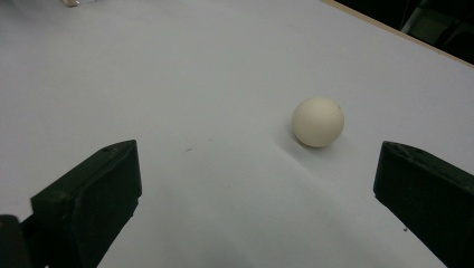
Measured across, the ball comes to 3.8 cm.
